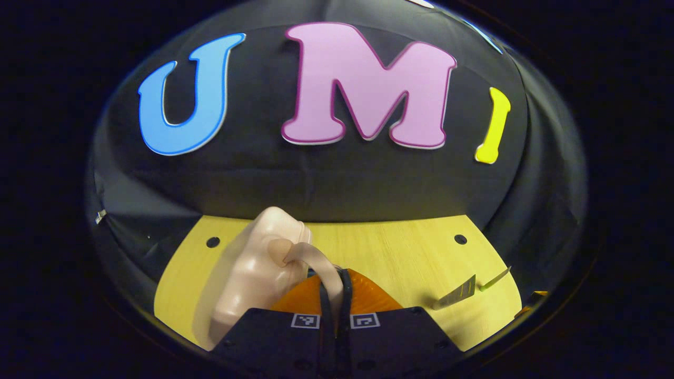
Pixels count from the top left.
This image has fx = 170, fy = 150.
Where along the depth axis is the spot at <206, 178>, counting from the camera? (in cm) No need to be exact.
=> Around 34 centimetres.
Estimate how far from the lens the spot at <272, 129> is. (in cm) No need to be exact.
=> Around 28 centimetres.
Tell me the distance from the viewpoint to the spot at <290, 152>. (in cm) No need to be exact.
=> Around 32 centimetres.
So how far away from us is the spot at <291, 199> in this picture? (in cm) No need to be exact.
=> Around 42 centimetres.
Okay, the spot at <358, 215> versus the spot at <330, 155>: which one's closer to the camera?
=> The spot at <330, 155>.
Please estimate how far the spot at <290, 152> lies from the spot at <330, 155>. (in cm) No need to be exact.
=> Around 8 centimetres.
